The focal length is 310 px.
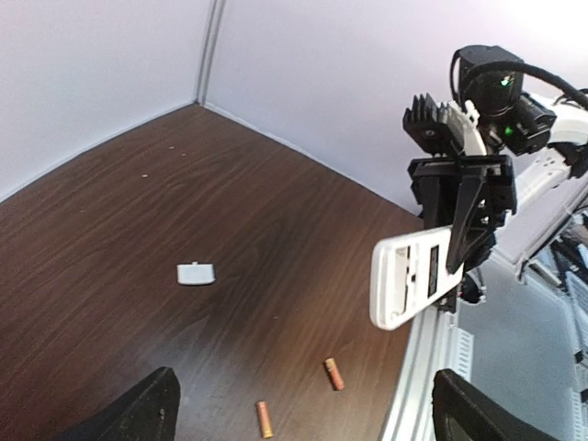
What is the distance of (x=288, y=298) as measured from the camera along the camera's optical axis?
44.0 centimetres

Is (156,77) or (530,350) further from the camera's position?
(156,77)

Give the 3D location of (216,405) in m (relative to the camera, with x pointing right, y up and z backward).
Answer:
(-0.097, -0.199, -0.302)

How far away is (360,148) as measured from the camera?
28.54 inches

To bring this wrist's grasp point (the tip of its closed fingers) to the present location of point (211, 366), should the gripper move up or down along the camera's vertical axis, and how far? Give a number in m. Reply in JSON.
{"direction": "down", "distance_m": 0.110}

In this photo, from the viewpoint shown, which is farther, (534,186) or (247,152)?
(247,152)

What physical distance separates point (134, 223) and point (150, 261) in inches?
3.17

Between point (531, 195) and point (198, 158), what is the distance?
0.635 meters

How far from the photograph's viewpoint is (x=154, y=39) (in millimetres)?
551

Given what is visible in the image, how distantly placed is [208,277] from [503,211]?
0.370 meters

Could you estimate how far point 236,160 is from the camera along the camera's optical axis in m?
0.641

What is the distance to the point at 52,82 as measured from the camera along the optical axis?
0.385 m

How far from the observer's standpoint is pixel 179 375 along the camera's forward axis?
31.3 cm

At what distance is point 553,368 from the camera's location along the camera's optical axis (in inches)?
18.66

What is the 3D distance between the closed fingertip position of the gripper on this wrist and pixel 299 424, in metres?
0.281

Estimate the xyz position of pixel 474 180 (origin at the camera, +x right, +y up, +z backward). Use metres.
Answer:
(0.138, 0.039, -0.220)

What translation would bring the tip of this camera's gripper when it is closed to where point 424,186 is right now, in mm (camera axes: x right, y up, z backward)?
(105, 91, -160)

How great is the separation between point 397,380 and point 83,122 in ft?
2.411

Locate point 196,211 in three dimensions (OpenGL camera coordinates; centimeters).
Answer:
(-18.0, 3.0, -50.2)

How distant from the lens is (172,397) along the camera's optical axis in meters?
0.089

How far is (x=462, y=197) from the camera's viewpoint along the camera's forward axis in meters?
0.224

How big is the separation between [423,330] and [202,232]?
391 millimetres

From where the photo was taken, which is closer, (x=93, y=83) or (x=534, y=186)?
(x=534, y=186)

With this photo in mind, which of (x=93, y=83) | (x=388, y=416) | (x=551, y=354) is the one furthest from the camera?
(x=551, y=354)

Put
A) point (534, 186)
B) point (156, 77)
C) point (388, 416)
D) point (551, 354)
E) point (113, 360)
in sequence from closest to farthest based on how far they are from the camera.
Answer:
1. point (113, 360)
2. point (388, 416)
3. point (534, 186)
4. point (551, 354)
5. point (156, 77)

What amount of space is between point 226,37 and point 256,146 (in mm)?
331

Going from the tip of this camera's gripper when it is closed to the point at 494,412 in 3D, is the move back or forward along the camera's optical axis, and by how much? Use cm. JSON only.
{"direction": "back", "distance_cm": 3.3}
